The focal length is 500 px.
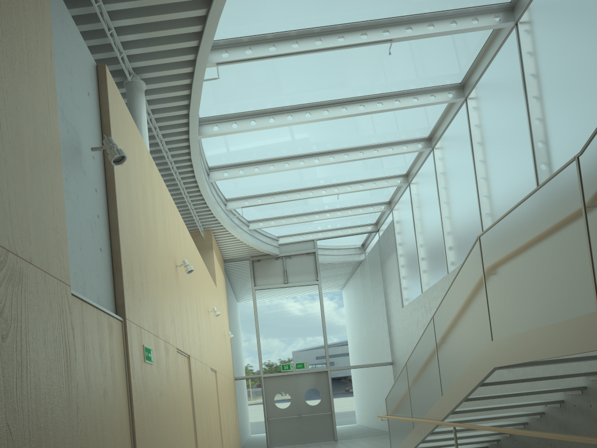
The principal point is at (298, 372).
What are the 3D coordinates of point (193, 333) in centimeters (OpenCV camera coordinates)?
(-154, -57, 729)

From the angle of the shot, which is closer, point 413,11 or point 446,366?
point 446,366

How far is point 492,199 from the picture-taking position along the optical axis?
7635 millimetres

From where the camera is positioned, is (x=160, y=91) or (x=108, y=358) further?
(x=160, y=91)

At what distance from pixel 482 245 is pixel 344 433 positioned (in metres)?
10.4

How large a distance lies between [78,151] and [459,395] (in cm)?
430

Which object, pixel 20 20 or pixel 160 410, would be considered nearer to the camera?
pixel 20 20

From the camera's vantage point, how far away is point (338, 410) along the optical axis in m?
14.6

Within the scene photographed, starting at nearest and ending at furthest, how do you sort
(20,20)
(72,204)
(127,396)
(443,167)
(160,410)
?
(20,20) < (72,204) < (127,396) < (160,410) < (443,167)

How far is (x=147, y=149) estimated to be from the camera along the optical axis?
5248 mm

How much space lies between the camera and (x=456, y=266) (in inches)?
366

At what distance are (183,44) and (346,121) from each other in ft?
13.0

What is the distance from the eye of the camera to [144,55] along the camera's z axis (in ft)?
18.5

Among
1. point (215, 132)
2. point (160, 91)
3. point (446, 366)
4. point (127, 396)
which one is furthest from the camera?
point (215, 132)

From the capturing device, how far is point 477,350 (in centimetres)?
496

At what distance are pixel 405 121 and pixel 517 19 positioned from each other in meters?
2.78

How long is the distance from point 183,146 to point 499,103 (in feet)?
15.6

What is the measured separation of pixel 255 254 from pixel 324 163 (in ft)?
16.8

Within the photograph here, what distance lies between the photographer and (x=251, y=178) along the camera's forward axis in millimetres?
10406

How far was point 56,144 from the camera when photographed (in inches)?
110

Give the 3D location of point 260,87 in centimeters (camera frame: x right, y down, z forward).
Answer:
(-56, -420, 732)

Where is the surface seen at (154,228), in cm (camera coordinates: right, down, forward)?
(-152, -152, 524)

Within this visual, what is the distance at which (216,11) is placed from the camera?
16.5 feet
